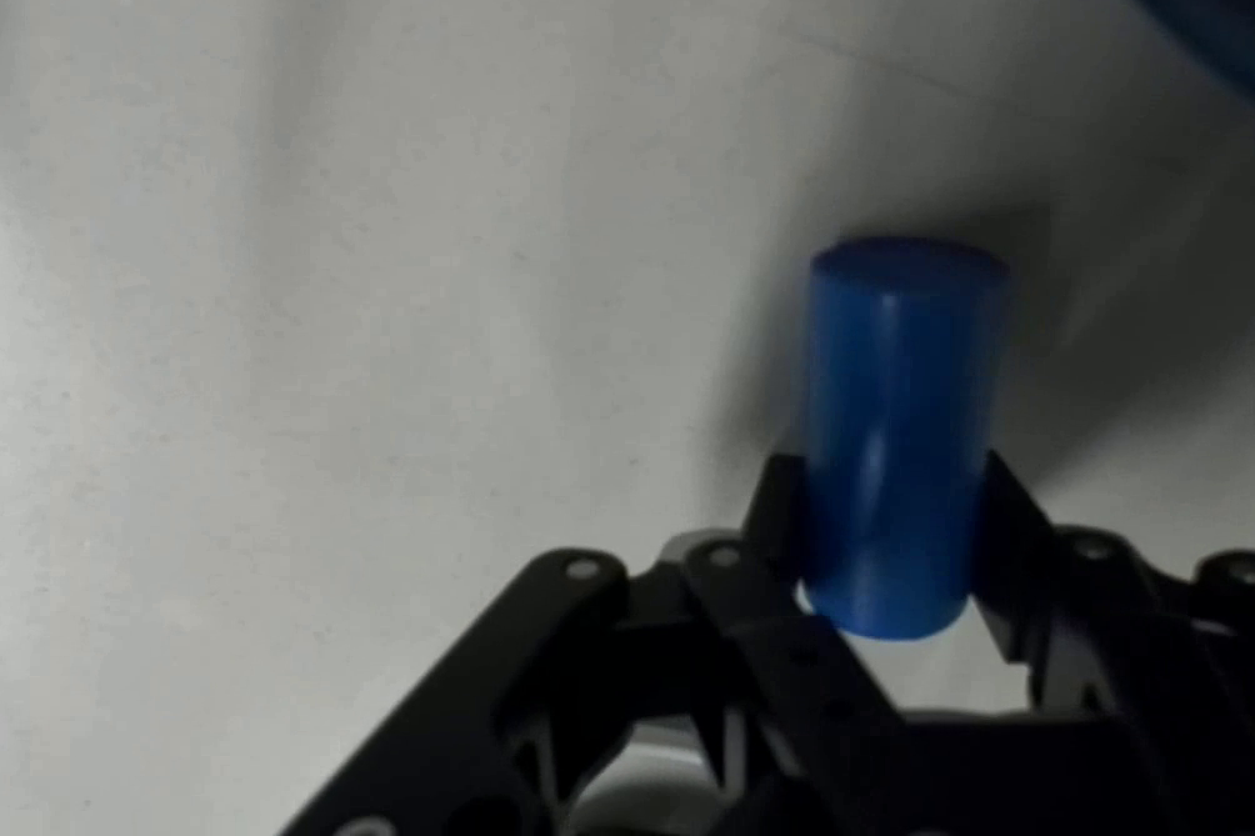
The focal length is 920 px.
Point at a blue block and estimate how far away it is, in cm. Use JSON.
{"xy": [904, 424], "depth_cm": 13.7}
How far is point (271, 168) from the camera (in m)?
0.13
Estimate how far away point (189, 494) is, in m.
0.15
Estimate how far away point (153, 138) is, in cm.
12.4
